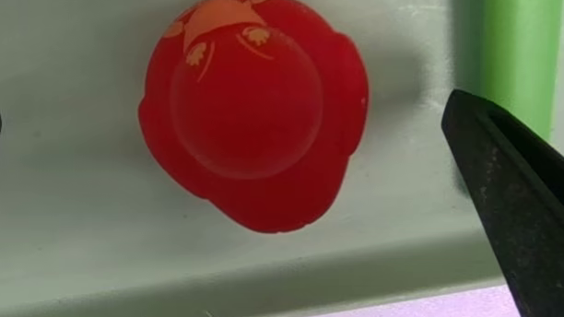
How far away from the viewer does the small red rubber duck at (253, 109) sit? Tell me briefly.
The range from the camera to the small red rubber duck at (253, 109) is 4.0 inches.

Along the viewing direction, how far away is the spot at (192, 274)? Tell me briefly.
From where the picture was taken, the spot at (192, 274) is about 6.3 inches away.

Depth of the spot at (229, 247) from the viewer? Tell me briefly.
Relative to the camera, the spot at (229, 247) sits at a depth of 6.2 inches.

What is the distance between the camera and the spot at (457, 277)? Tell me briefly.
The spot at (457, 277) lies at roughly 6.4 inches from the camera.

For this image, determine the depth of the spot at (87, 275). Tell me briefly.
The camera is separated from the spot at (87, 275) by 6.2 inches.

